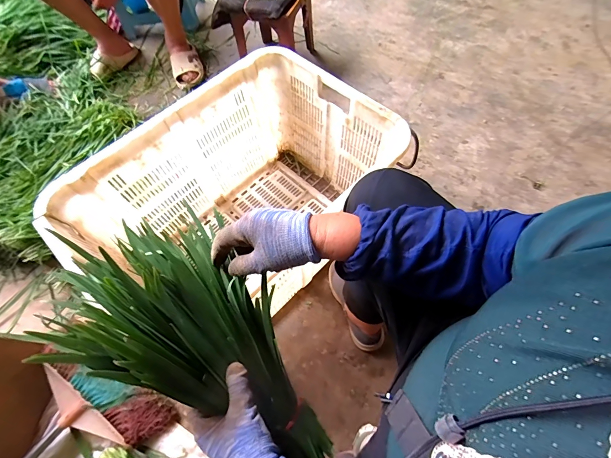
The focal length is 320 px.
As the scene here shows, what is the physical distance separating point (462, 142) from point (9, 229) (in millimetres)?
1404

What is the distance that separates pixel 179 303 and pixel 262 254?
0.380 feet

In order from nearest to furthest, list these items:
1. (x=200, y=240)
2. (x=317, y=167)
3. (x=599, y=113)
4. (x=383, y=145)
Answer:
(x=200, y=240), (x=383, y=145), (x=317, y=167), (x=599, y=113)

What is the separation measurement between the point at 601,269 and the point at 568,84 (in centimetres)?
146.4

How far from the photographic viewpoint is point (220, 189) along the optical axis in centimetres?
102.6

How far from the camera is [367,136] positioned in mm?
793

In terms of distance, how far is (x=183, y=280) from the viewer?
0.381m

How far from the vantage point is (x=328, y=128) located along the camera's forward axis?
0.889m

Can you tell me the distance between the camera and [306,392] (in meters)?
0.791

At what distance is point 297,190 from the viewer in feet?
3.427

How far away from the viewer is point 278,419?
0.414 m

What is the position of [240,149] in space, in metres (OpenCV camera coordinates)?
(-0.202, -0.247, 0.997)

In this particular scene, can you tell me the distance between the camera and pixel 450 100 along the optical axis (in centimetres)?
121.8

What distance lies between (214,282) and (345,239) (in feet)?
0.579

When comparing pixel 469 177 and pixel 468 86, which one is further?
pixel 468 86

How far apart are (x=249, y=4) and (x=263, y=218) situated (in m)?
1.020

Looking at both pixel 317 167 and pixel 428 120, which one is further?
pixel 428 120

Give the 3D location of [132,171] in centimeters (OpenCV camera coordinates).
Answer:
(-40.8, -13.6, 75.3)

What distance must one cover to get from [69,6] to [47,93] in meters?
0.327

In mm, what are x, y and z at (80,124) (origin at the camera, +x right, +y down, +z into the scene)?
(-767, -358, 1093)

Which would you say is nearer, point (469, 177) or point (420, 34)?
point (469, 177)

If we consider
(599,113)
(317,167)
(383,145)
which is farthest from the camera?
(599,113)

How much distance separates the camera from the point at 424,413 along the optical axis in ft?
1.030
